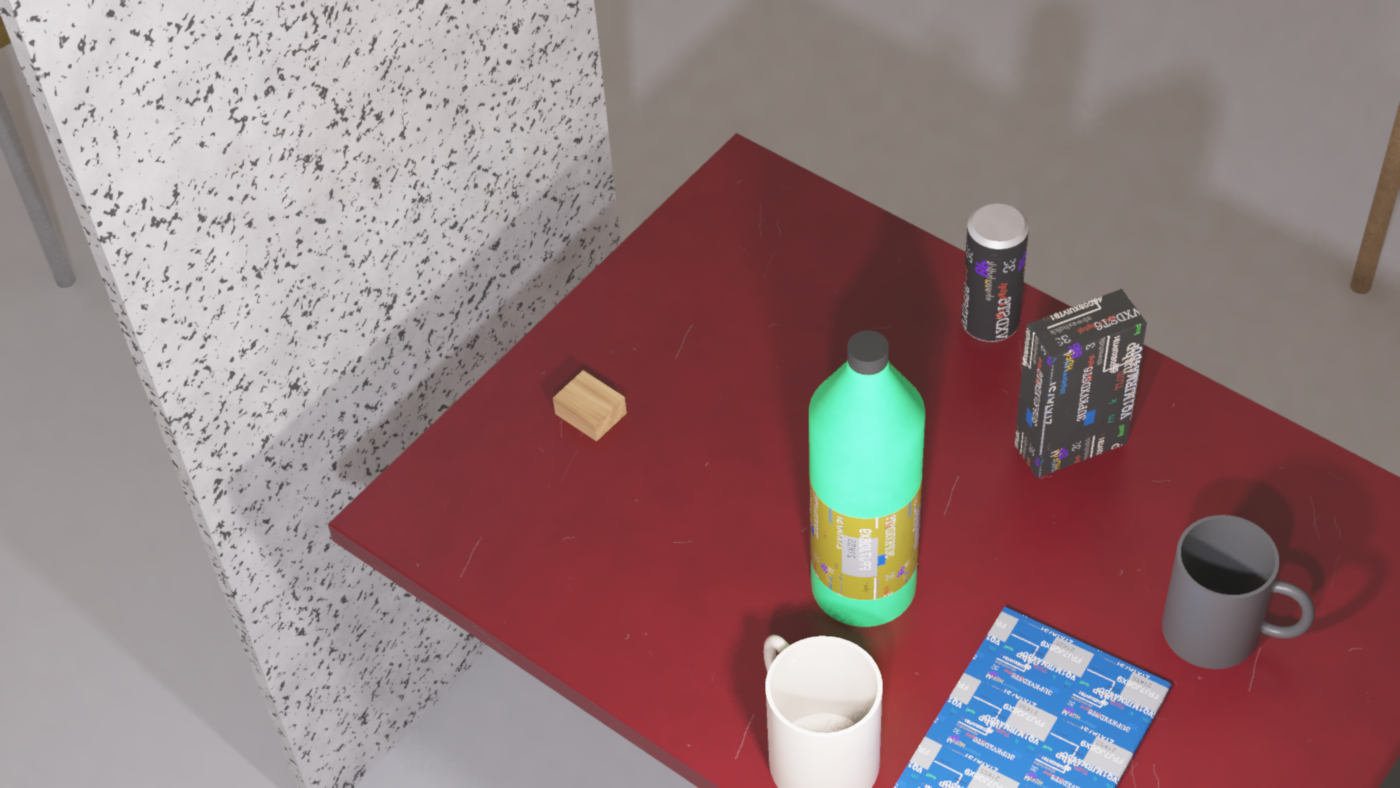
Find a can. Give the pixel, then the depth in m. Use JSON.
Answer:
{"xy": [994, 272], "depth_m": 1.972}

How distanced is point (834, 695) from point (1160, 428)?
410mm

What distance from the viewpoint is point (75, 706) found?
8.959 ft

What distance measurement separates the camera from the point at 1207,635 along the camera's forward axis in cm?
179.4

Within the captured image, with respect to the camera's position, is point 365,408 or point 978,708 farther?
point 365,408

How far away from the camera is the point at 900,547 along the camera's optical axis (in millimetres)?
1794

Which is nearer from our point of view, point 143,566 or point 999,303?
point 999,303

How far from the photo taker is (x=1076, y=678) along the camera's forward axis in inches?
71.59

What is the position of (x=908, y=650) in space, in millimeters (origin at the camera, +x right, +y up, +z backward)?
(171, -210, -1853)

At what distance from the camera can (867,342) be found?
1.655 meters

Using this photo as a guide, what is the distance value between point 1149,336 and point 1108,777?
1334mm

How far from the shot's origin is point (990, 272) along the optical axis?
1.974 metres

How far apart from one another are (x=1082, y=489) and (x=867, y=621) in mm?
233

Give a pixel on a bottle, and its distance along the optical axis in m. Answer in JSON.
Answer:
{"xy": [865, 486], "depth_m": 1.715}

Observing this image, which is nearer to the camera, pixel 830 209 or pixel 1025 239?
pixel 1025 239

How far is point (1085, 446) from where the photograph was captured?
6.390 feet

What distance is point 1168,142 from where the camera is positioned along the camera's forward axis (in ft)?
10.598

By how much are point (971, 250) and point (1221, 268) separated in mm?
1206

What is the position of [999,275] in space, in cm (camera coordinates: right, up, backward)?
(26.2, 10.4, -197.5)
